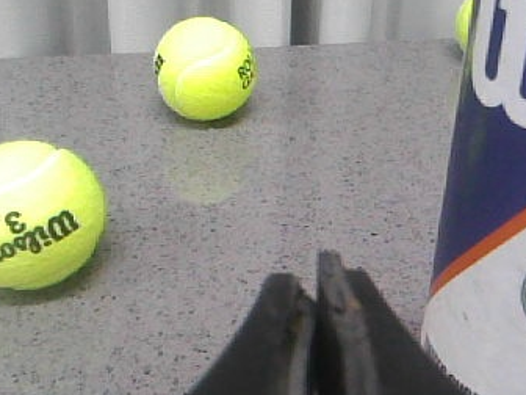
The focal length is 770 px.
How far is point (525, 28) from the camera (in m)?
0.173
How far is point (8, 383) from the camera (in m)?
0.313
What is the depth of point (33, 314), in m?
0.348
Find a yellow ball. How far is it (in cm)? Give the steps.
Position in the image: (27, 204)
Edges: (25, 140), (25, 289)
Span in pixels = 289 - 140 = 149 px
True span ~ 6.6 cm
Depth = focal length * true span / span in pixels = 770 * 6.6 / 149 = 34.1 cm
